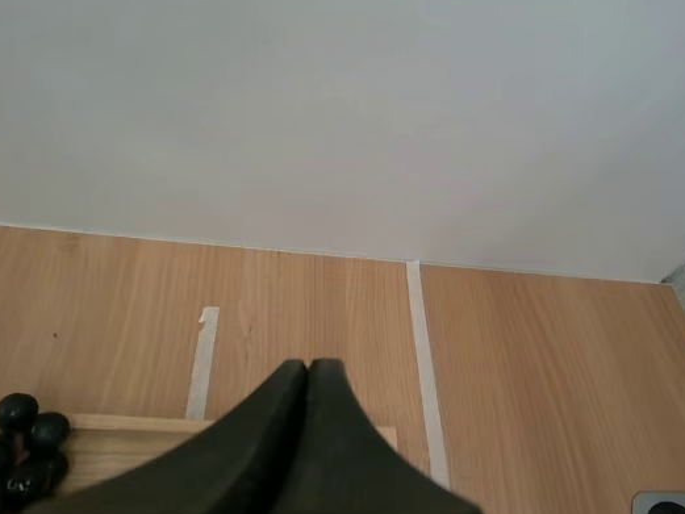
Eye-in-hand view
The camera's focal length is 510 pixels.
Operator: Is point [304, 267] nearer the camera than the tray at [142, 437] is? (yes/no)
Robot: no
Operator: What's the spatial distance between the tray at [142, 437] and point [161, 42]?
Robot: approx. 23.0 centimeters
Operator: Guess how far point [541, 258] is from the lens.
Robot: approx. 45.0 centimeters
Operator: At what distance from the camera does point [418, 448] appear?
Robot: approx. 35.3 centimeters
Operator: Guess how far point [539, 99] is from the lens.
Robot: approx. 31.0 centimeters
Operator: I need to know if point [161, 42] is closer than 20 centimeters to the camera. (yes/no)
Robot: no
